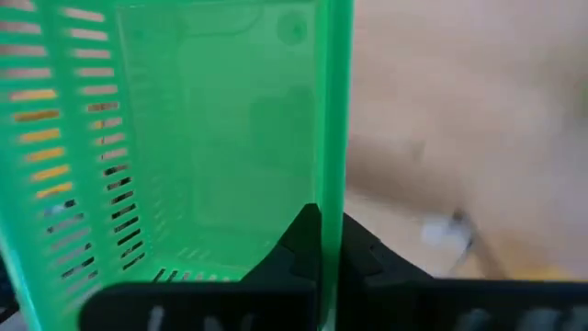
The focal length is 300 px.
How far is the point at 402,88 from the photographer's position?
0.276 m

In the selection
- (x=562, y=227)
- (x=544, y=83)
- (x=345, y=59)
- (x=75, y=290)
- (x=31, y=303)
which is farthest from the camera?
(x=562, y=227)

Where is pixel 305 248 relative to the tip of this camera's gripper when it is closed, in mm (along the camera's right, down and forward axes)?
(-8, 1, -42)

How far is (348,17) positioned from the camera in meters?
0.063

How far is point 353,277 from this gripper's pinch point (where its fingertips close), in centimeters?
4.6

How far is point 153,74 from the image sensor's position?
0.641 ft

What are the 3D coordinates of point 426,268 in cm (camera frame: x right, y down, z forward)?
(14.9, 11.7, 32.6)

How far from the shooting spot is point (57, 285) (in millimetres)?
150

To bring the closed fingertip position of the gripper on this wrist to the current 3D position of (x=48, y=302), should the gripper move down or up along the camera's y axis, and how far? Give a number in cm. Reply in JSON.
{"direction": "down", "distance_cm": 5.1}

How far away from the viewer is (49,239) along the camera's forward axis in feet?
0.479

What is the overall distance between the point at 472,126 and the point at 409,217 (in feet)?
0.353

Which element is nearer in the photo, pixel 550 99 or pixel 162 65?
pixel 162 65

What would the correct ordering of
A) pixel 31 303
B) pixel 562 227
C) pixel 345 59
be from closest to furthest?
pixel 345 59
pixel 31 303
pixel 562 227

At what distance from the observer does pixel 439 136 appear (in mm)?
283

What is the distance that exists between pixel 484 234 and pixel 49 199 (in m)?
0.367

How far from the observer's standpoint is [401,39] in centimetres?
26.0

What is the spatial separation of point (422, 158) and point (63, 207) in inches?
11.41

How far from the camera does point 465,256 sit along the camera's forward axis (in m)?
0.311

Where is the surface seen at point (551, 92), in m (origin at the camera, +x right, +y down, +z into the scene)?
(0.220, -0.061, 0.247)

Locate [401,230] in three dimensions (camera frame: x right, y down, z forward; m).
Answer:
(0.116, 0.071, 0.313)

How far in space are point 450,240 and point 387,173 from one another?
9.6 centimetres

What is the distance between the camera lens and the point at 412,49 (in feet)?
0.857

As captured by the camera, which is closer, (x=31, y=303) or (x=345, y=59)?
(x=345, y=59)

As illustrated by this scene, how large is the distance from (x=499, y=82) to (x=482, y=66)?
20mm

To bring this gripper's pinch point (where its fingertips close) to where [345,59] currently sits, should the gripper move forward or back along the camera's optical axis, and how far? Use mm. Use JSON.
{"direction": "back", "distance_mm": 43}

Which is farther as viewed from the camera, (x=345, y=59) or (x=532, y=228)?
(x=532, y=228)

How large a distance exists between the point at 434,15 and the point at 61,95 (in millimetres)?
275
